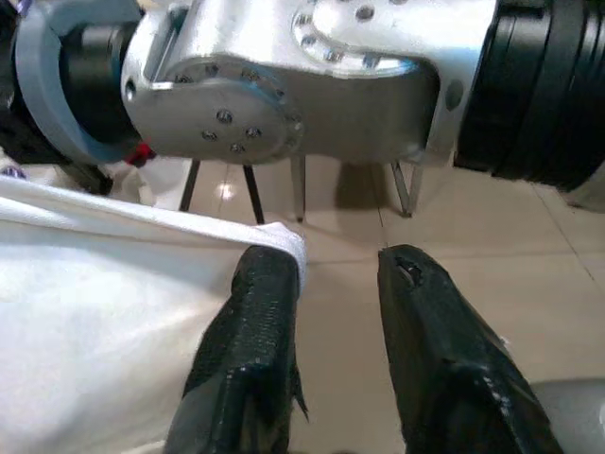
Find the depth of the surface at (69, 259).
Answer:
Relative to the camera, the surface at (69, 259) sits at a depth of 11.2 centimetres.
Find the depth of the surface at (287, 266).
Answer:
Relative to the camera, the surface at (287, 266) sits at a depth of 8.9 centimetres.
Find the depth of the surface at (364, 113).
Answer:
Relative to the camera, the surface at (364, 113) sits at a depth of 12.7 centimetres.
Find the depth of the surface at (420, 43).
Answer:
Relative to the camera, the surface at (420, 43) sits at a depth of 11.0 centimetres.
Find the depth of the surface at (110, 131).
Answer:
Relative to the camera, the surface at (110, 131) sits at a depth of 15.7 centimetres.
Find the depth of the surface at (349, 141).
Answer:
Relative to the camera, the surface at (349, 141) sits at a depth of 14.1 centimetres.
